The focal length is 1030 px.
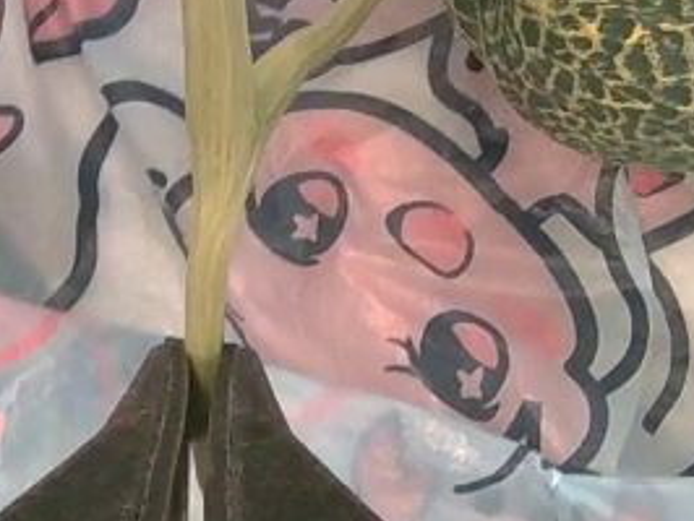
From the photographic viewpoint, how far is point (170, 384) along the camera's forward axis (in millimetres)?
125

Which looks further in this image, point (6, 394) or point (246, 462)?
point (6, 394)

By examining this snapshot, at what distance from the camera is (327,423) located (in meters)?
0.196

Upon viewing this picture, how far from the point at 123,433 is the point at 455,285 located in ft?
0.400

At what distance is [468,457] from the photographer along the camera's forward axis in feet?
0.642

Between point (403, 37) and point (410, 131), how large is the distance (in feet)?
0.070

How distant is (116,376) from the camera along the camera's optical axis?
180 mm

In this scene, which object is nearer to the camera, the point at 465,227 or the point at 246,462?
the point at 246,462

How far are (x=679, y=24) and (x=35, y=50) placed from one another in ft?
0.479

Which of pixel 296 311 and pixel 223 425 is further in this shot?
pixel 296 311

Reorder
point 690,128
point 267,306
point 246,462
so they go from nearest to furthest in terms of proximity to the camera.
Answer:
point 246,462 → point 690,128 → point 267,306

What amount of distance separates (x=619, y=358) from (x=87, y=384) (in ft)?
0.349

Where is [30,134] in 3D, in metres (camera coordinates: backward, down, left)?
(-0.227, -0.029, 0.072)

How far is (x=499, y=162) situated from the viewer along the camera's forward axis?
0.223 m

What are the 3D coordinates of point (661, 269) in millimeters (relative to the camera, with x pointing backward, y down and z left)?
(-217, 2, -64)

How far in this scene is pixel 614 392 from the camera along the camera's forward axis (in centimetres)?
21.0

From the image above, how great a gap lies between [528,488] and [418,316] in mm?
43

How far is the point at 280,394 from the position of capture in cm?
19.9

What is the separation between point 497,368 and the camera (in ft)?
0.697

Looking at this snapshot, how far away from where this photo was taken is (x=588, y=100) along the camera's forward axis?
15.8 centimetres

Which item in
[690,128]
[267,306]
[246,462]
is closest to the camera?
[246,462]

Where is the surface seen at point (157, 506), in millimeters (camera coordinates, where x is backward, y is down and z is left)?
(-89, 22, 17)

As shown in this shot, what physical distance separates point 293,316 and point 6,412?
0.221 feet
